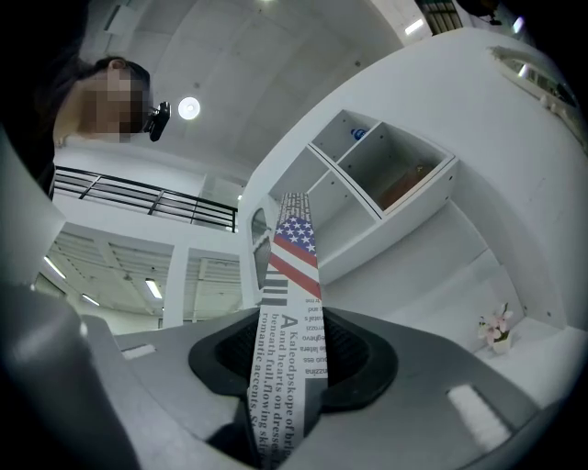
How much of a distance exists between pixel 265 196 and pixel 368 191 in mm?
638

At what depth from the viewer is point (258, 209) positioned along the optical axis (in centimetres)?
95.9

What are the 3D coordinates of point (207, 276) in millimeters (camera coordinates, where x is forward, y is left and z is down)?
(2811, 1973, 915)

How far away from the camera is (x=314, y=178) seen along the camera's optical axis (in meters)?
0.923

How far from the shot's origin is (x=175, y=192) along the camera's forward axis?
2.385 meters

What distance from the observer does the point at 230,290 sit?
366.7 cm

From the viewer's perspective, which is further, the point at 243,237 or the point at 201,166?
the point at 201,166

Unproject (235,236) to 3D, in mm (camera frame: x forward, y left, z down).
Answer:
(2371, 1035, -6)

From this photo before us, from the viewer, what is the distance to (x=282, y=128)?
12.413 ft

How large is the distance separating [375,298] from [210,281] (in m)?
3.498

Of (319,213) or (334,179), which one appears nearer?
(334,179)

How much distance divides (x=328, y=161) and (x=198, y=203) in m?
3.203

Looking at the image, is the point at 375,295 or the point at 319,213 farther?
the point at 319,213

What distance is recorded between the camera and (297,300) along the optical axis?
9.6cm

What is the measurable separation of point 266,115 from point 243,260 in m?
4.188

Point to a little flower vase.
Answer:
[496,328]

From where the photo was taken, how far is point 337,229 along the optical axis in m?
0.738

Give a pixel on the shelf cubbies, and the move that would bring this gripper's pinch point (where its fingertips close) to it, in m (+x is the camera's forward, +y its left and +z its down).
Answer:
(387, 174), offset (0.478, -0.473, -0.362)

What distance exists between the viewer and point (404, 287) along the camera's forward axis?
0.451 metres
